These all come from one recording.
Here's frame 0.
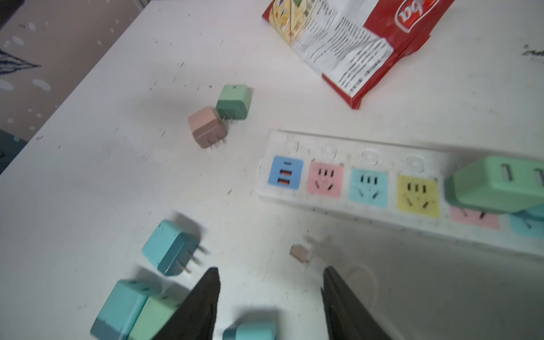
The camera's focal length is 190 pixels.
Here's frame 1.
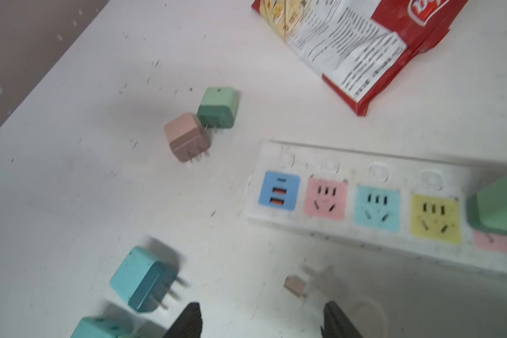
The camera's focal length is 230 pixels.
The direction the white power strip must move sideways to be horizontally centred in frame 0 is left.
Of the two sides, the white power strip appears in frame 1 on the right.
